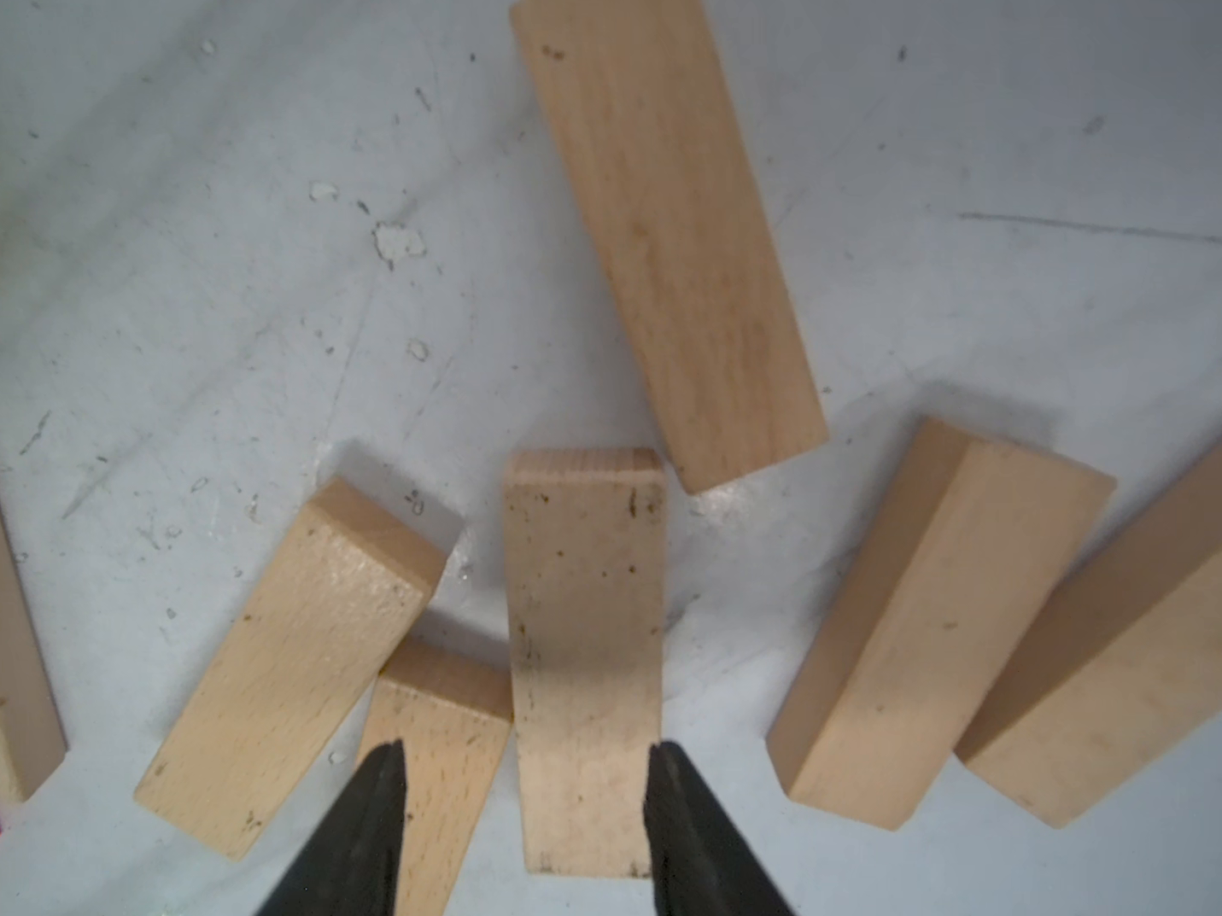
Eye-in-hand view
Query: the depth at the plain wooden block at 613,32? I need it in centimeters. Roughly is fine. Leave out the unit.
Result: 8
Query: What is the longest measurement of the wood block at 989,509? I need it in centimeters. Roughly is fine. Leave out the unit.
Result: 7
